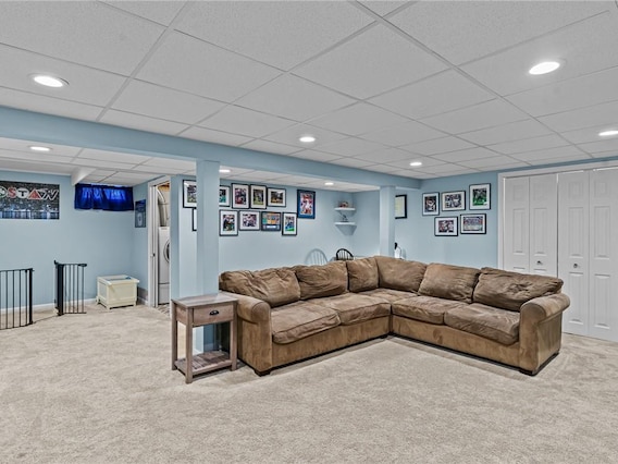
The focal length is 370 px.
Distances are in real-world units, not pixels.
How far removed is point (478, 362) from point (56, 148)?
5.05 meters

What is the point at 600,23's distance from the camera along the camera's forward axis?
162cm

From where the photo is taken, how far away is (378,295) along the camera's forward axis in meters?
4.93

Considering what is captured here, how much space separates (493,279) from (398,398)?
2.16 meters

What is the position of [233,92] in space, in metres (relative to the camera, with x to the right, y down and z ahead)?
(-0.50, -0.92, 2.42)

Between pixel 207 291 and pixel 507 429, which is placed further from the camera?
pixel 207 291

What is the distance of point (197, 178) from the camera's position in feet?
12.8

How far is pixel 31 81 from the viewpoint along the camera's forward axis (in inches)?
87.1

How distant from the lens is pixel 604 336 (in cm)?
462

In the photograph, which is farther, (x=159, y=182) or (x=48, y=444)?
(x=159, y=182)

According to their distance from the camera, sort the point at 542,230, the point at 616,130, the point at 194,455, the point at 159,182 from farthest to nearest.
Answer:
the point at 159,182 → the point at 542,230 → the point at 616,130 → the point at 194,455

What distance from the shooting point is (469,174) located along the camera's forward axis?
233 inches

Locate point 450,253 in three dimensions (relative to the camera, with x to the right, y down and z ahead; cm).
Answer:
(238, 36, 623)

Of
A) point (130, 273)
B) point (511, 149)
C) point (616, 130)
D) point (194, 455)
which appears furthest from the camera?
point (130, 273)

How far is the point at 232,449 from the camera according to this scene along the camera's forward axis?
2.28 meters

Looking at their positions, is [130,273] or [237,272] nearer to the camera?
[237,272]

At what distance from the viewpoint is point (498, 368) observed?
11.9 ft

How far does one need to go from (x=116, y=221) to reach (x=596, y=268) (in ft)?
25.5

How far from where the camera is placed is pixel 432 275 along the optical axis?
496 cm

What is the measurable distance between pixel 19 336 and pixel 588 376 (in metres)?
6.35

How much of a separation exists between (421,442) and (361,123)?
242cm

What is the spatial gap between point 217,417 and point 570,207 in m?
4.97

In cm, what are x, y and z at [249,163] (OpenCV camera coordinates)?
(-67, -77, 414)
